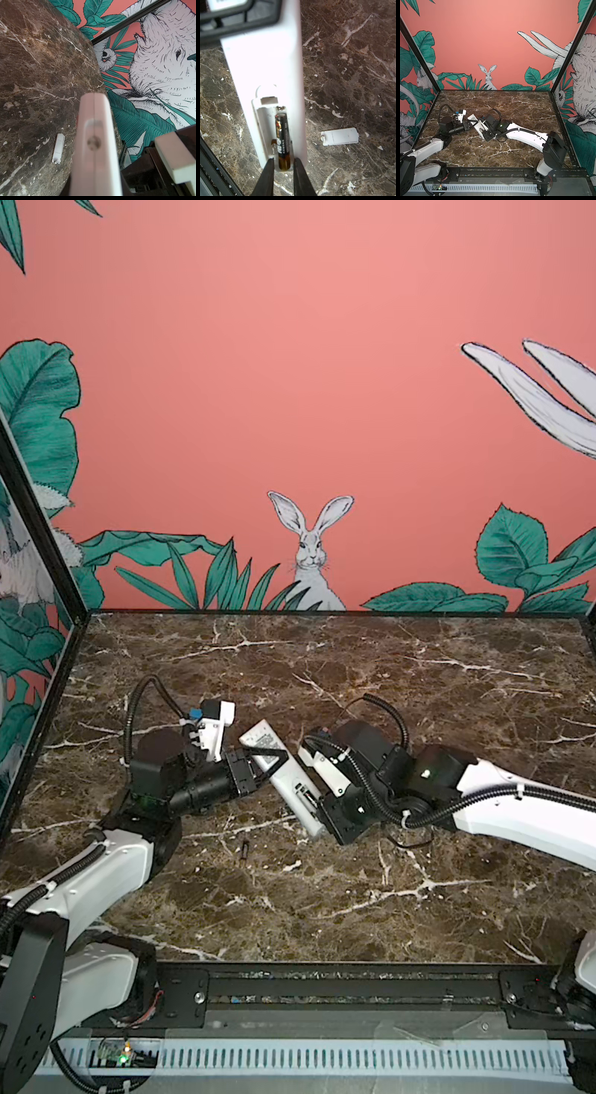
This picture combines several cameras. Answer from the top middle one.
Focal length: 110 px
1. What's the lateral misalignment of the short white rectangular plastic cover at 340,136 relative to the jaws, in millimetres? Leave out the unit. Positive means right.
106
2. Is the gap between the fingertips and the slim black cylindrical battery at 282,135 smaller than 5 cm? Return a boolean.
true
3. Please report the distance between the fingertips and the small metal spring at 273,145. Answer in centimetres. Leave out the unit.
1.6
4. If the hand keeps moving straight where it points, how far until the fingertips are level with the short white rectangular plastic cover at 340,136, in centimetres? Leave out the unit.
8.9
